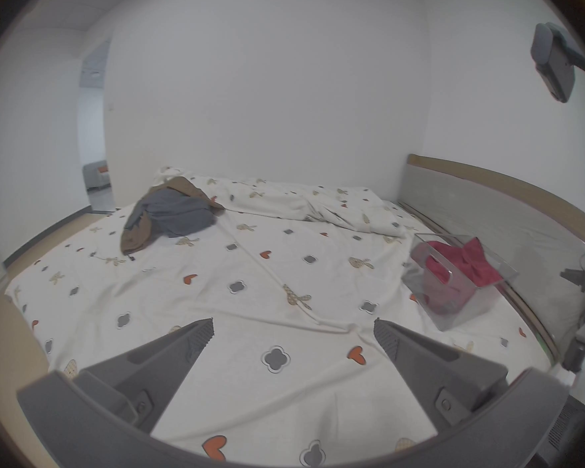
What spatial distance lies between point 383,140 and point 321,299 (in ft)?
4.28

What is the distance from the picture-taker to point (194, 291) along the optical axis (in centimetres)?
37.2

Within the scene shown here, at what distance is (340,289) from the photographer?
1.378ft

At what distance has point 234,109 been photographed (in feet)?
3.47

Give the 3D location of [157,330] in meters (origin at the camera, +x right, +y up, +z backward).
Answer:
(-0.270, -0.192, -0.260)

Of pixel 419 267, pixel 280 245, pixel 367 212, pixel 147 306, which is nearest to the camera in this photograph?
pixel 147 306

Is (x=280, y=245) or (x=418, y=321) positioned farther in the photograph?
(x=280, y=245)

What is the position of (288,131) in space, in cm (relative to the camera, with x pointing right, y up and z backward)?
(-2.6, 73.3, -113.0)

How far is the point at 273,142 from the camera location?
46.03 inches

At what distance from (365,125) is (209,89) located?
119.0 centimetres

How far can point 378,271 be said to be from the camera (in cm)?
49.1

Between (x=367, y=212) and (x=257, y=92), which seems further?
(x=257, y=92)

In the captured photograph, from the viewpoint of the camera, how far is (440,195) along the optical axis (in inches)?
31.94

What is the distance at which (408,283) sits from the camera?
43.1 centimetres

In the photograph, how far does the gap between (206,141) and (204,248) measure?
1.06 metres

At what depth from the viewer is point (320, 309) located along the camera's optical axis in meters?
0.36

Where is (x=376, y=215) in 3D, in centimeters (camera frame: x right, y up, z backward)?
(40.4, 9.1, -78.6)

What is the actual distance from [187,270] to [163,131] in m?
1.43

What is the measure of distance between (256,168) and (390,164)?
105.0 cm

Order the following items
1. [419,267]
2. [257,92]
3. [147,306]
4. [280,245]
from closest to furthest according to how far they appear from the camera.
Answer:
[147,306], [419,267], [280,245], [257,92]

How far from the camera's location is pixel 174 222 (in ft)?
1.86

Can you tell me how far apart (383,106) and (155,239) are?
1.60 m

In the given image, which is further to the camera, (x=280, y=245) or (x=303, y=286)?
(x=280, y=245)
